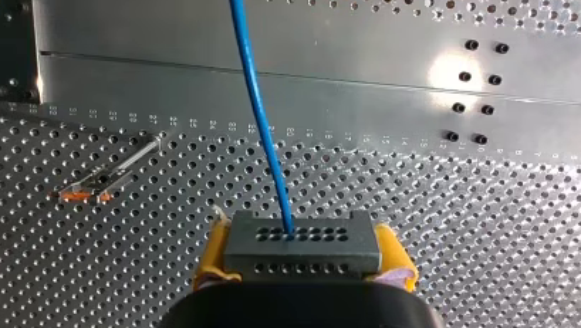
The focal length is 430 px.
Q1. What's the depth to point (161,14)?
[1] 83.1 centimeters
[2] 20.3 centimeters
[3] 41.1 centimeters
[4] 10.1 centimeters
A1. [3] 41.1 centimeters

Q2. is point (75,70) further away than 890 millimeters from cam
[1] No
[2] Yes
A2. [1] No

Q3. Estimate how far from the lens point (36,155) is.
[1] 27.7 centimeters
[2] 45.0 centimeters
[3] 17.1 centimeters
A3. [2] 45.0 centimeters

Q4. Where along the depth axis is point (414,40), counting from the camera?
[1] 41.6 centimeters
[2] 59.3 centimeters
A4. [1] 41.6 centimeters

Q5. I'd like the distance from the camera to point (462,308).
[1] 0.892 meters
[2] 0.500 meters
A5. [2] 0.500 meters

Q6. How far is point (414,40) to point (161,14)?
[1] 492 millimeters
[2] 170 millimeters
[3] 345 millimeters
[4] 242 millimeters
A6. [4] 242 millimeters

